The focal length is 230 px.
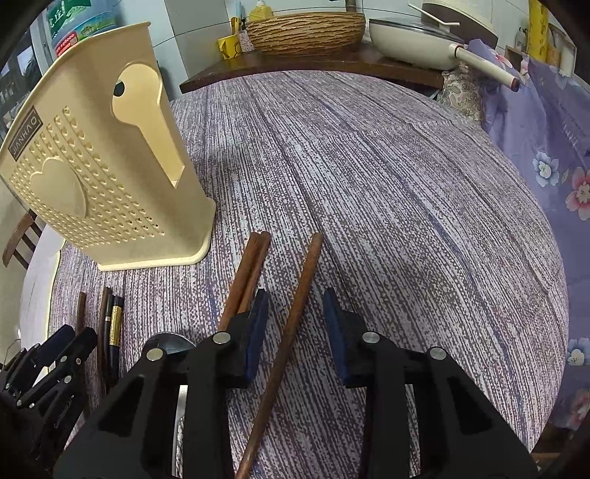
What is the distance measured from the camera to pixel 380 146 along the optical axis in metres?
0.20

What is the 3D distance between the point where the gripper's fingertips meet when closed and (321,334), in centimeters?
2.5

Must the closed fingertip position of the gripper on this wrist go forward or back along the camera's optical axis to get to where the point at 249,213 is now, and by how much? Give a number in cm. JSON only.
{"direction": "forward", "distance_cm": 4.0}

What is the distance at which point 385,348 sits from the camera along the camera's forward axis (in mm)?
68

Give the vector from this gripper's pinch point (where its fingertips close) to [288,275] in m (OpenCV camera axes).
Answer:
(-0.005, -0.014, 0.009)

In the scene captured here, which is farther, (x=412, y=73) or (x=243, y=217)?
(x=412, y=73)

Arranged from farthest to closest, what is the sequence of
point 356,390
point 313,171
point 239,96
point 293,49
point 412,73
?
point 293,49 > point 412,73 > point 239,96 > point 313,171 > point 356,390

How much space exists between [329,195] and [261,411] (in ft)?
0.50

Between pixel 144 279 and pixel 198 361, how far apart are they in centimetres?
12.3

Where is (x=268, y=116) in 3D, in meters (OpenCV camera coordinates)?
(-0.035, -0.157, 0.263)

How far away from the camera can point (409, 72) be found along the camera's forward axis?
15.72 inches

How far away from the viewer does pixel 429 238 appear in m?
0.14

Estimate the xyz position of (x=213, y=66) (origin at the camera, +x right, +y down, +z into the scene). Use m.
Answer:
(-0.297, -0.620, 0.608)

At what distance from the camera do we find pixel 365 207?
0.16 metres

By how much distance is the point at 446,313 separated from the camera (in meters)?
0.11

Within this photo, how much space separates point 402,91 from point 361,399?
16.19 inches

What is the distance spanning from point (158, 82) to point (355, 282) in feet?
0.55

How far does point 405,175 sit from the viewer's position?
177 millimetres

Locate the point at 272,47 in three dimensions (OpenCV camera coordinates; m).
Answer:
(-0.066, -0.538, 0.471)

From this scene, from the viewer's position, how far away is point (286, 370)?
4.20 inches

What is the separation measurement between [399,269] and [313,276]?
55mm

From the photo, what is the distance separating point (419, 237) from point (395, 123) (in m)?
0.17

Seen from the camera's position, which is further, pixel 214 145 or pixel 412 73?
pixel 412 73

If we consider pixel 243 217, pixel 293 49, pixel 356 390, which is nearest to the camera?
pixel 356 390

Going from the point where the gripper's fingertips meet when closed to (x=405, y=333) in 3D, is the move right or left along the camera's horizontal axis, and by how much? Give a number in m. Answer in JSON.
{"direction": "right", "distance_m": 0.061}

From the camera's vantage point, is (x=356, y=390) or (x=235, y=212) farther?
(x=235, y=212)

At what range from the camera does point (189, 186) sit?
136 millimetres
